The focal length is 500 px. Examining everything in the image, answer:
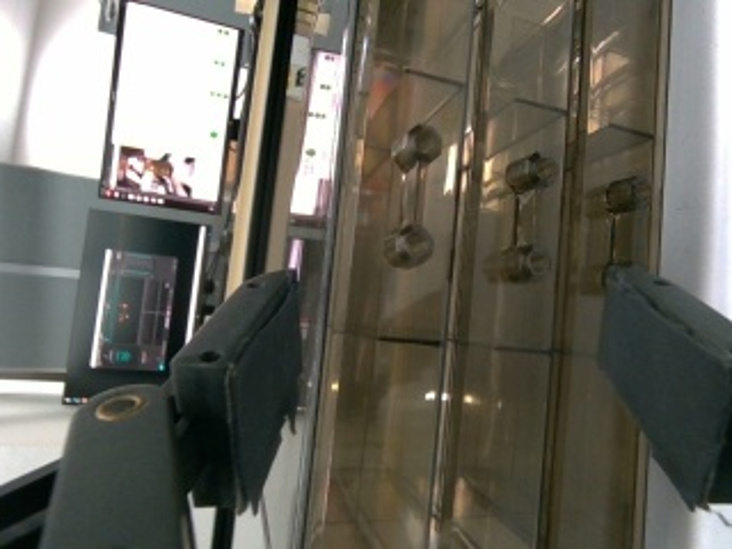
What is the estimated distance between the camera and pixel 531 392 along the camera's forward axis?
13.6 centimetres

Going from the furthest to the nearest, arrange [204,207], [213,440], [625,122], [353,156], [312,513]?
[204,207] → [625,122] → [353,156] → [312,513] → [213,440]

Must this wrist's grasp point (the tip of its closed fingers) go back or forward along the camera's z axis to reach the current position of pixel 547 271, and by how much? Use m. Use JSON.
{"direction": "forward", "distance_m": 0.026}

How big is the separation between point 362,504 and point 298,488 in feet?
0.093

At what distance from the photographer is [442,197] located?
131 millimetres

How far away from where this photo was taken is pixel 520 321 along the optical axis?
13.6 centimetres

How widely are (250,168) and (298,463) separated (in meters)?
1.052

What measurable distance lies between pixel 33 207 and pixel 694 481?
6.505 feet

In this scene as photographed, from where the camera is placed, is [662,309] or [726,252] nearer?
[662,309]

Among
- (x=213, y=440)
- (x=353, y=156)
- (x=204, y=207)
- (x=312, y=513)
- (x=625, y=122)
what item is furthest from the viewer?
(x=204, y=207)

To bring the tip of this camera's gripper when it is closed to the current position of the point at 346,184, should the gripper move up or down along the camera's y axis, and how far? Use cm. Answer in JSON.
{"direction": "up", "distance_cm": 2.9}

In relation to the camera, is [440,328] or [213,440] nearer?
[213,440]

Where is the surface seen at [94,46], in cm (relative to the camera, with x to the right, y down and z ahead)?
(-161.4, -136.2, 304.7)

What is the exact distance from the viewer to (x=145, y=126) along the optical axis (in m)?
1.493

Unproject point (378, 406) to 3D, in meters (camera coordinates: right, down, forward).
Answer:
(0.003, 0.033, 0.125)

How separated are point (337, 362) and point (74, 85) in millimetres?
3565

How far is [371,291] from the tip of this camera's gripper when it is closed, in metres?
0.022

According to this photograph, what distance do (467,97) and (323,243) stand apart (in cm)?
5.7

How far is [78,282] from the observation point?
1.552 metres

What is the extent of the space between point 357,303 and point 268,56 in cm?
114.8

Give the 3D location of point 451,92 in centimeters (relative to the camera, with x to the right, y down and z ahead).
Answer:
(2.4, -5.0, 13.3)

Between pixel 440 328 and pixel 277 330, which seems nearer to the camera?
pixel 277 330

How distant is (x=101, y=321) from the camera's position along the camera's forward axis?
1.568m

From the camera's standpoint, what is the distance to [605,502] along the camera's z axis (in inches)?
5.53

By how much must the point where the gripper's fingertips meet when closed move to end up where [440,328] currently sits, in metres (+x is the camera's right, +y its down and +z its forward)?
(0.002, 0.008, 0.018)

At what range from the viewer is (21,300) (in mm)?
1699

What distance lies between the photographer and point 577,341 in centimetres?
14.0
